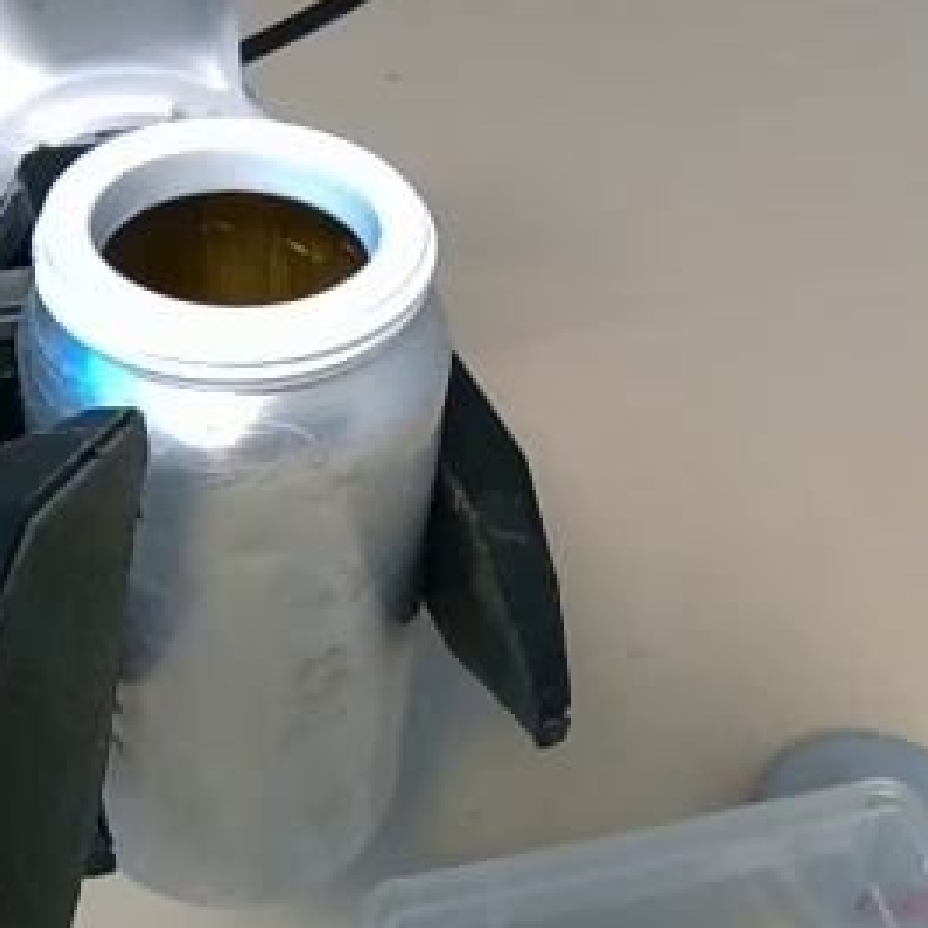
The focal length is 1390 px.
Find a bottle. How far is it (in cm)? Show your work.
Location: (229, 271)
Edge pixels: (236, 120), (236, 901)
Size in pixels = 901 - 120 = 781 px
Physical size ≈ 11.1 cm
Depth = focal length * physical size / size in pixels = 1390 * 11.1 / 781 = 19.8 cm
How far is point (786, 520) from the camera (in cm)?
36.9
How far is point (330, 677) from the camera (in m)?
0.178
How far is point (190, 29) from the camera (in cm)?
23.0
